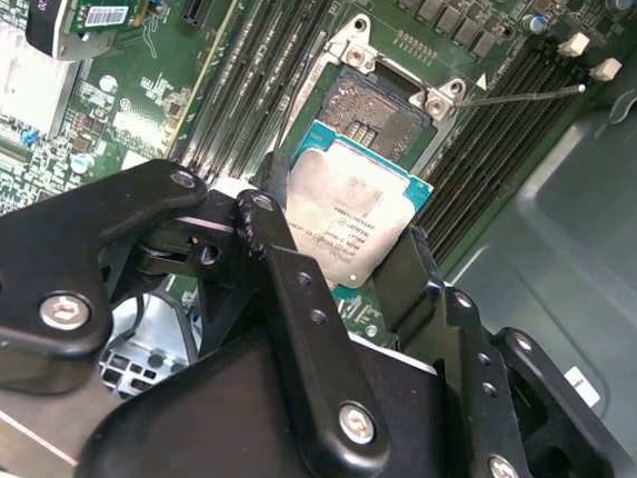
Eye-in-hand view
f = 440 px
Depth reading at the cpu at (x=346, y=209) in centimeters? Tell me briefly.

Estimated at 14.3 cm.

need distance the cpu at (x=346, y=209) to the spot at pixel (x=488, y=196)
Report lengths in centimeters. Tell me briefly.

I'd say 13.2 cm.

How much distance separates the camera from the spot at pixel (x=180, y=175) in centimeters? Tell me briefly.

About 10.5 cm from the camera.

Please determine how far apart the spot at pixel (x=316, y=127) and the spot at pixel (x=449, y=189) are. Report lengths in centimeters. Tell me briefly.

That's roughly 13.1 cm.

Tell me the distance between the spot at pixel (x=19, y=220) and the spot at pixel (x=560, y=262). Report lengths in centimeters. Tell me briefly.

Straight line: 20.3 cm.

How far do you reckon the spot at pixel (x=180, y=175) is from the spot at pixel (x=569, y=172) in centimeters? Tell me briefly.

20.0 cm

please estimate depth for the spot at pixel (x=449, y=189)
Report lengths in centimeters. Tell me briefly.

About 24.1 cm from the camera.

